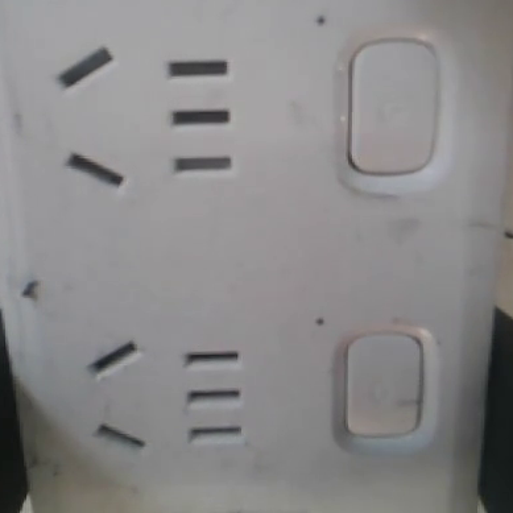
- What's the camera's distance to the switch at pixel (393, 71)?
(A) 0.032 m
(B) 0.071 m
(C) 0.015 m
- B
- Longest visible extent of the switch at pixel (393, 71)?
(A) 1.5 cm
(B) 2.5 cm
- A
